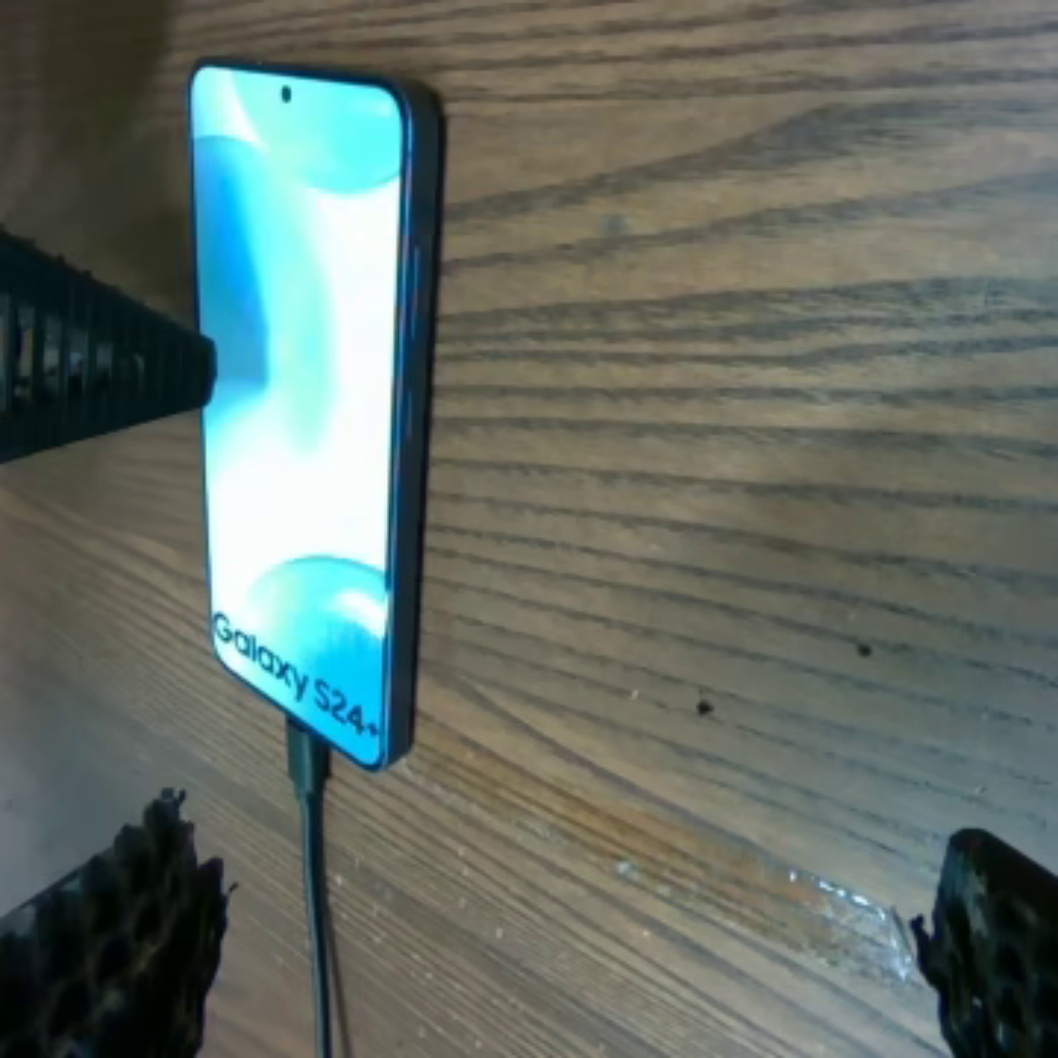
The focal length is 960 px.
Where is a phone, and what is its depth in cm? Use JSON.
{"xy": [315, 142], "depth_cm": 19.2}
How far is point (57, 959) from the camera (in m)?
0.066
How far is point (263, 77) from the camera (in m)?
0.197
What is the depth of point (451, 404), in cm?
19.9
